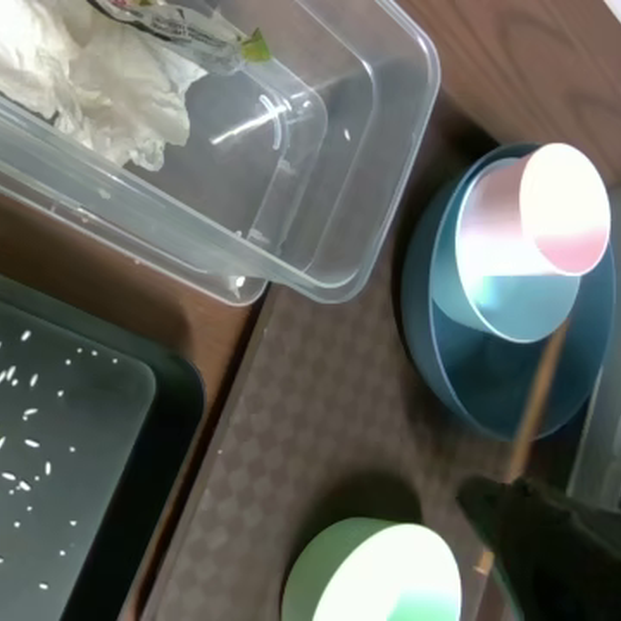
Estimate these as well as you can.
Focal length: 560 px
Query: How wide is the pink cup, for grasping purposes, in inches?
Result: 3.4 in.
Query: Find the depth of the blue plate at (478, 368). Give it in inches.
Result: 16.0 in.
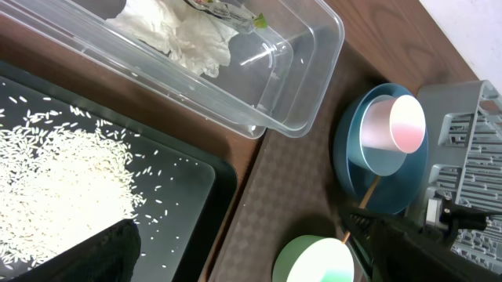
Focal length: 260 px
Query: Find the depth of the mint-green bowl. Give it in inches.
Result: 14.7 in.
